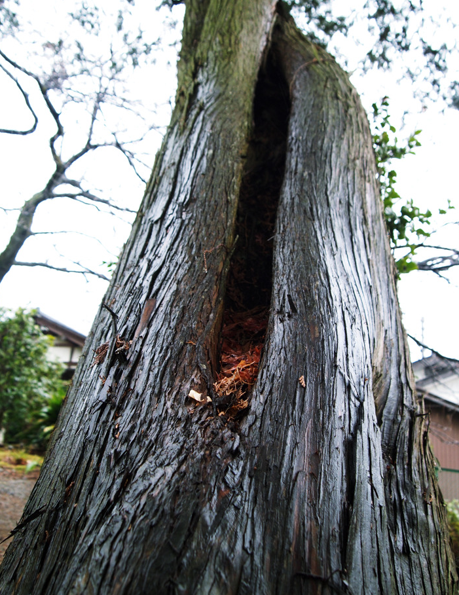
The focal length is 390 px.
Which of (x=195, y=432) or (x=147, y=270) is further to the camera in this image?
(x=147, y=270)

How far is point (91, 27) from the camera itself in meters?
7.26

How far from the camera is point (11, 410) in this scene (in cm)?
903

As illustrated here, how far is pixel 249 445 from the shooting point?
4.08ft

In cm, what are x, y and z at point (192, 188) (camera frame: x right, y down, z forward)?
(-20, -60, 214)

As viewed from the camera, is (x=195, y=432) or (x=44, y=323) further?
(x=44, y=323)

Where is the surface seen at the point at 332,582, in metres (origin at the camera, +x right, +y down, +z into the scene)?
(0.27, 0.75, 1.01)

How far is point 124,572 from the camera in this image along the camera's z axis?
0.96 metres

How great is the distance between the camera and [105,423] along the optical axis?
4.55ft

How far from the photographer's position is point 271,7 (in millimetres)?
3473

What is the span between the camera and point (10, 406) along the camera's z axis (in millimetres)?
8984

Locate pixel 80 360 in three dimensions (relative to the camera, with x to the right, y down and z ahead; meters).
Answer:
(-0.72, 0.31, 1.86)

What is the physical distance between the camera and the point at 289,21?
145 inches

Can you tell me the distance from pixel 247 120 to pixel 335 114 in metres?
0.63

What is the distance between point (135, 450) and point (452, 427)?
13612 millimetres

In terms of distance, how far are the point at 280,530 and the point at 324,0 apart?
6.98 metres

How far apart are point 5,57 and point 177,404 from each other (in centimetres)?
1219

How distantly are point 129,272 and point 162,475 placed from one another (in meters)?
1.08

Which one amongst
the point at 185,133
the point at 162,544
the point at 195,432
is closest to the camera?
the point at 162,544

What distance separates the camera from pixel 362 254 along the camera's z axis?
211cm

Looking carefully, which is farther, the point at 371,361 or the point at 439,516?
the point at 371,361

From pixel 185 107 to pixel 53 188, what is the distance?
435 inches

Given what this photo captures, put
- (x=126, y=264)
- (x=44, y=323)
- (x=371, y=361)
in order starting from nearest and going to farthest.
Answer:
(x=371, y=361) → (x=126, y=264) → (x=44, y=323)
